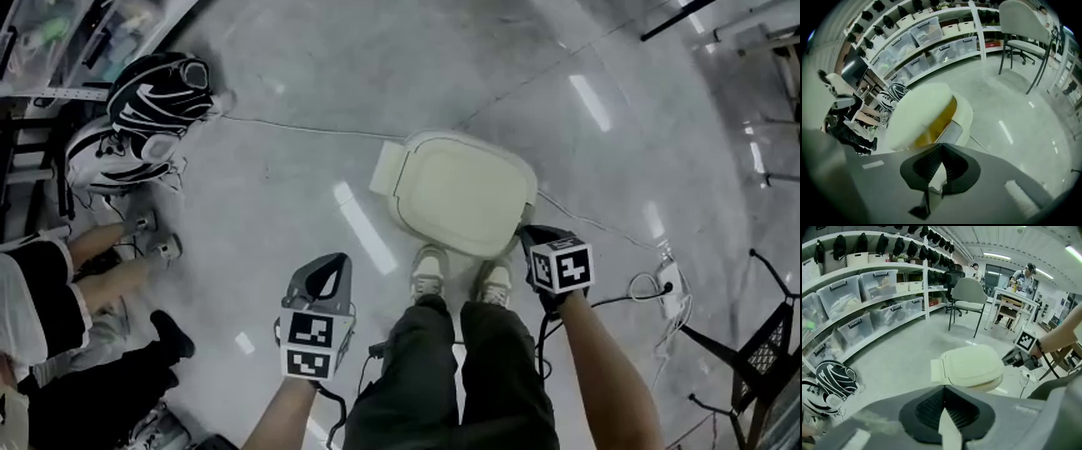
Please estimate how far the spot at <878, 306> lies from the spot at <886, 298>. In m, please. Answer: 0.236
Guess how far the spot at <888, 391> is from the lens. In m, please. Answer: 0.531
How far does the camera sit from the spot at <954, 341> in m? Answer: 1.111
From where the camera is, is the spot at <911, 299> the more distant one compared to the spot at <886, 298>? Yes or no? Answer: yes
How far is the spot at <947, 334> from me, looking through this camera in m? Answer: 1.233
Please report the distance between the lens and the spot at <878, 306>. In m, please. Answer: 0.908
From the spot at <888, 391>, how far is the spot at <954, 341> in m? Answer: 0.962
Q: distance between the spot at <913, 307> and the spot at <947, 334> in m? Answer: 0.771
